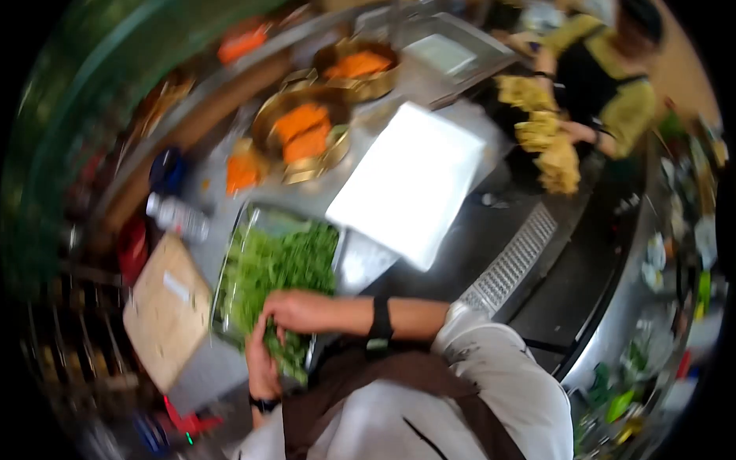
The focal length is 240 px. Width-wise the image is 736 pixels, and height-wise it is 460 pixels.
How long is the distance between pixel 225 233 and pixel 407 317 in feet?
1.882

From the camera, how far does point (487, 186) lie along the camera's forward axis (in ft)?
4.633

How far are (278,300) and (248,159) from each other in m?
0.409

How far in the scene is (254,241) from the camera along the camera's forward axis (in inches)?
23.09

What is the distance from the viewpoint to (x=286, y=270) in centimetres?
47.1

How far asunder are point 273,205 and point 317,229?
5.82 inches

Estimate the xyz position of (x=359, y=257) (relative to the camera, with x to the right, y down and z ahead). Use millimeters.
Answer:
(-21, 66, 576)

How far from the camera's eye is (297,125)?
0.606m

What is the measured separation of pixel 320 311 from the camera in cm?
34.7

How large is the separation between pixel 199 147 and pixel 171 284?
47.8 centimetres

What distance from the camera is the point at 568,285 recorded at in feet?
3.177

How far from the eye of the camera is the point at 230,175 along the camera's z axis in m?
0.618

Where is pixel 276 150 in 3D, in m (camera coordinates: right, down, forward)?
(-0.274, -0.233, 0.656)

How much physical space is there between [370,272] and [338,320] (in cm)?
23.3

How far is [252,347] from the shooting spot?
34.5 cm

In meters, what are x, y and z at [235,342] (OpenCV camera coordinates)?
(-0.352, 0.303, 0.526)

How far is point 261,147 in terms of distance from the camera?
25.44 inches

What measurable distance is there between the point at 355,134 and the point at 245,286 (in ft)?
1.713
